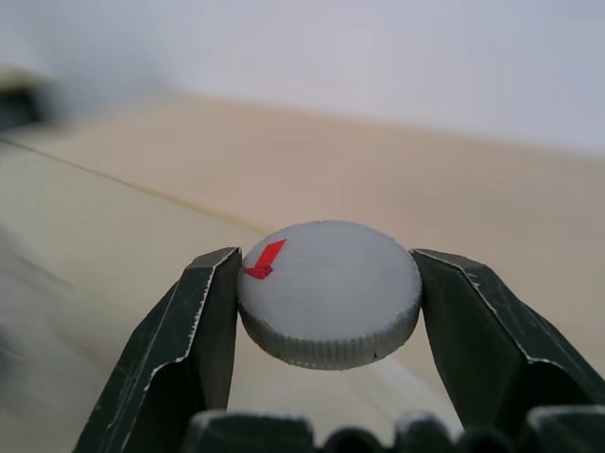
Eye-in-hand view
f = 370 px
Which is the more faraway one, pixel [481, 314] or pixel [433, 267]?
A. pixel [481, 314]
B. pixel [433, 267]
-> B
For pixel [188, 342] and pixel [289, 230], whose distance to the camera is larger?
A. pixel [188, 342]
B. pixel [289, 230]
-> B
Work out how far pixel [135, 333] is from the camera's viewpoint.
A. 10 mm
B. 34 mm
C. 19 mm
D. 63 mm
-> D
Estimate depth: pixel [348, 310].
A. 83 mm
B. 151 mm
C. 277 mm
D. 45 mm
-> A
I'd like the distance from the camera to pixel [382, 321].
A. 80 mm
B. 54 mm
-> A
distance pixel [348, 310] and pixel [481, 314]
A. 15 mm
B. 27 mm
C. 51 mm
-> B
